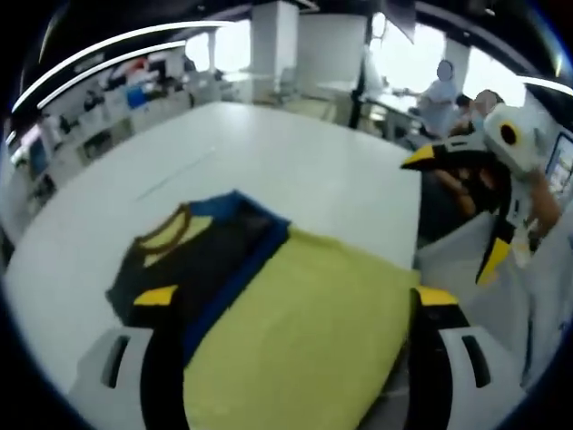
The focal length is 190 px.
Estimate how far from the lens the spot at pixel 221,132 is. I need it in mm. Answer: 639
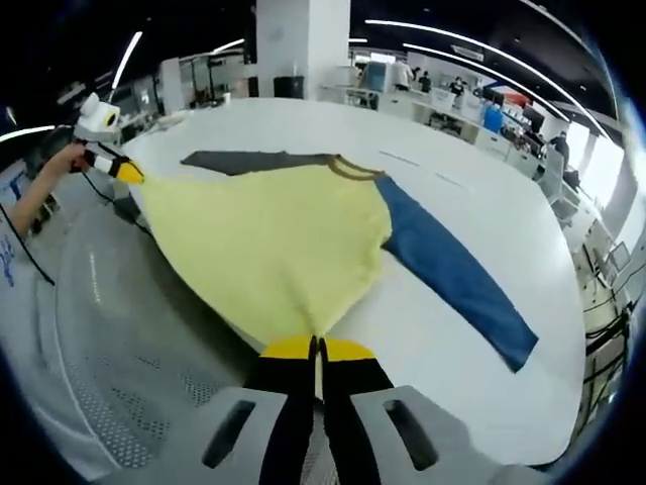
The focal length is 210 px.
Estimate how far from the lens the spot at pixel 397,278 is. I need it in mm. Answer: 270
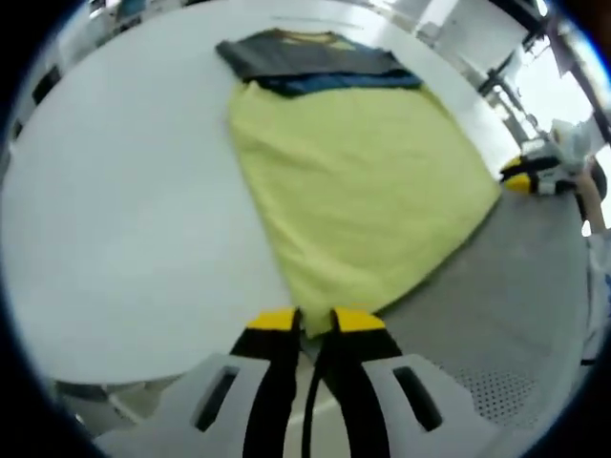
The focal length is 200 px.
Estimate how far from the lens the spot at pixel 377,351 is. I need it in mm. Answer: 69
